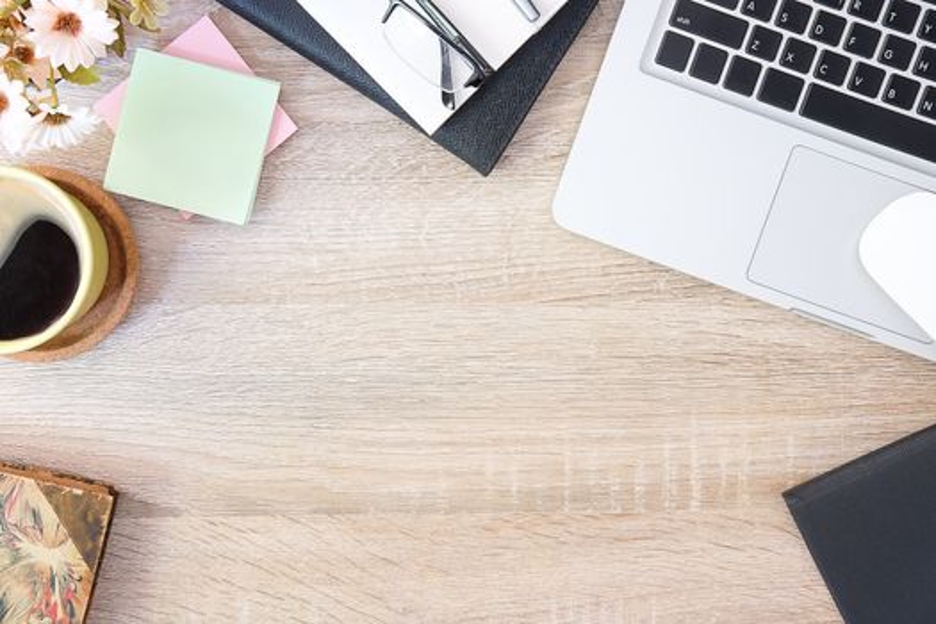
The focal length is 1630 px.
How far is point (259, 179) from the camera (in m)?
0.848
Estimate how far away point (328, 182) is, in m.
0.851
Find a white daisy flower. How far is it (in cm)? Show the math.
Location: (61, 127)
Edge pixels: (31, 134), (97, 118)
Apparent size = √((97 − 31)² + (134 − 118)²) = 68 px
Real size ≈ 3.3 cm
Distance = focal length × real size ÷ apparent size = 1630 × 3.3 ÷ 68 = 79.1 cm
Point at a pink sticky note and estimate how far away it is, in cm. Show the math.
Location: (204, 54)
Edge pixels: (100, 98), (287, 114)
Apparent size = √((287 − 100)² + (114 − 98)²) = 188 px
Real size ≈ 9.8 cm
Distance = focal length × real size ÷ apparent size = 1630 × 9.8 ÷ 188 = 85.0 cm
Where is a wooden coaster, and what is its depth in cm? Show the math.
Location: (114, 275)
Edge pixels: (86, 352), (102, 189)
Apparent size = √((102 − 86)² + (352 − 189)²) = 164 px
Real size ≈ 8.4 cm
Distance = focal length × real size ÷ apparent size = 1630 × 8.4 ÷ 164 = 83.5 cm
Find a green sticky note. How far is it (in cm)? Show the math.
Location: (191, 138)
Edge pixels: (127, 95), (259, 180)
Apparent size = √((259 − 127)² + (180 − 95)²) = 157 px
Real size ≈ 8.1 cm
Distance = focal length × real size ÷ apparent size = 1630 × 8.1 ÷ 157 = 84.1 cm
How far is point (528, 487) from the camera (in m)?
0.850
